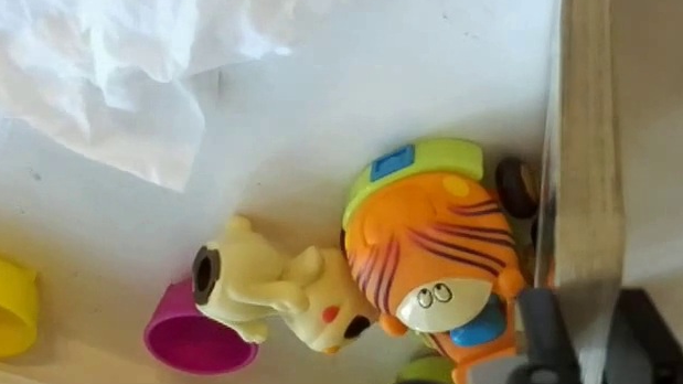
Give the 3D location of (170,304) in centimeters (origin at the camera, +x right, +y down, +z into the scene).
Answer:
(-8.8, 5.9, 43.5)

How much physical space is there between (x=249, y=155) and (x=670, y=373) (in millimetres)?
285

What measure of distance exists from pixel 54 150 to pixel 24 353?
15.5cm

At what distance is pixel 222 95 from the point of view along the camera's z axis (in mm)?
363

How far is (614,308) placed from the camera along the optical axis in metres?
0.156

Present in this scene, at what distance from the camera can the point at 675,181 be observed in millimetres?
383

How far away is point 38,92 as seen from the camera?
1.175ft

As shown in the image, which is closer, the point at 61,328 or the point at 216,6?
the point at 216,6

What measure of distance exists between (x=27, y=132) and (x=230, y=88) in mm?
100

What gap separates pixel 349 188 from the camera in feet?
1.320

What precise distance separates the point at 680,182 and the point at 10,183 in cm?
32.6

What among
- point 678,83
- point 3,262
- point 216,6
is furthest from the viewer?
point 3,262

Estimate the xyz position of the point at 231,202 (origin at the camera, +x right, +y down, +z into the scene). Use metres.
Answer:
(-0.054, 0.006, 0.416)

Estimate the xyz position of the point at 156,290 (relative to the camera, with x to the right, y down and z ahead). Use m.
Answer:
(-0.104, 0.057, 0.474)

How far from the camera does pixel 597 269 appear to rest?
0.503 feet

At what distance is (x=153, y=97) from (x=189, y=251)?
4.49 inches

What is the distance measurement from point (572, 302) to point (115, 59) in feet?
0.726

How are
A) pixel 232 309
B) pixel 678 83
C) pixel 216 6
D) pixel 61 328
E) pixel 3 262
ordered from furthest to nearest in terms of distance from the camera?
pixel 61 328 → pixel 3 262 → pixel 232 309 → pixel 678 83 → pixel 216 6

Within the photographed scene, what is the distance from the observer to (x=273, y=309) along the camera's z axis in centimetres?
40.2

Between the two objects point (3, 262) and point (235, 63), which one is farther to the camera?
point (3, 262)

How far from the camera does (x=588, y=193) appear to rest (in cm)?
16.1

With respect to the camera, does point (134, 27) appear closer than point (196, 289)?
Yes

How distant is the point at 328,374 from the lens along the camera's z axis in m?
0.541
